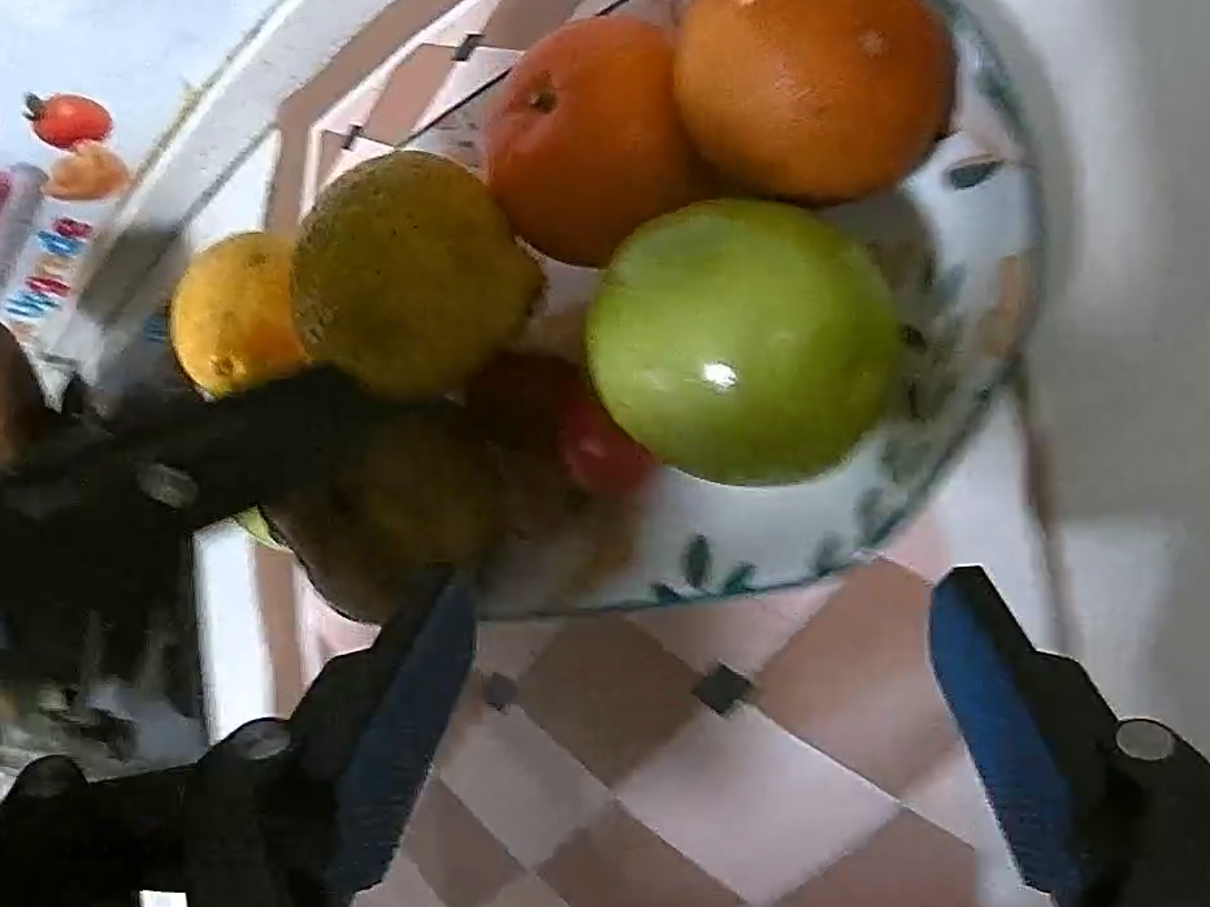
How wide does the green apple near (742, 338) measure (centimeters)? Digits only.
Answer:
6.0
